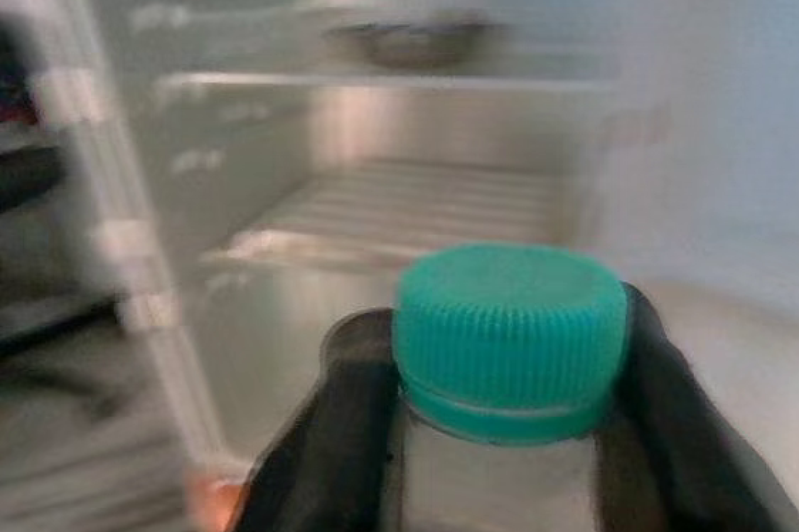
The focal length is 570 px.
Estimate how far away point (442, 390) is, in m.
0.069
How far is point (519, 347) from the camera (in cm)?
6.5
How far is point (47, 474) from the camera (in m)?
0.944
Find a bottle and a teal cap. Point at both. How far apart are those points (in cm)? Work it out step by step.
Bottle: pixel (505, 387), depth ≈ 6.7 cm
Teal cap: pixel (511, 333), depth ≈ 6.5 cm
Gap in the image plane ≈ 0.6 cm
Depth gap = 6.7 − 6.5 = 0.2 cm
Distance = √(gap in the image plane² + depth gap²) = √(0.6² + 0.2²) = 0.6 cm
